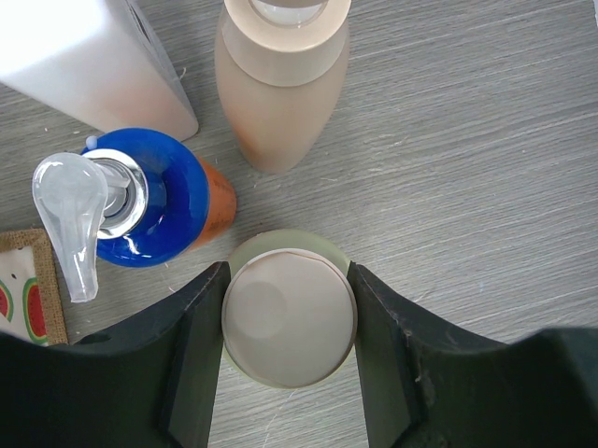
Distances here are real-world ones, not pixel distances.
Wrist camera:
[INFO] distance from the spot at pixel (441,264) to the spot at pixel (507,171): 0.091 m
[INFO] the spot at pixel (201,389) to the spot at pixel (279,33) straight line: 0.110 m
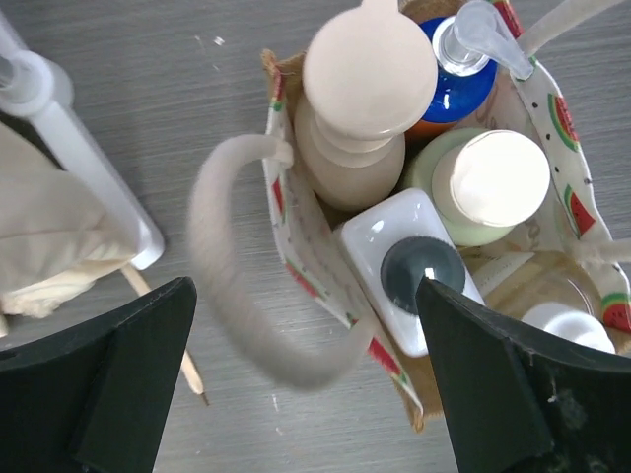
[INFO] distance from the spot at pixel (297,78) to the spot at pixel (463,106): 0.090 m
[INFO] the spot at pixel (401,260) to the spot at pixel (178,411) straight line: 0.285 m
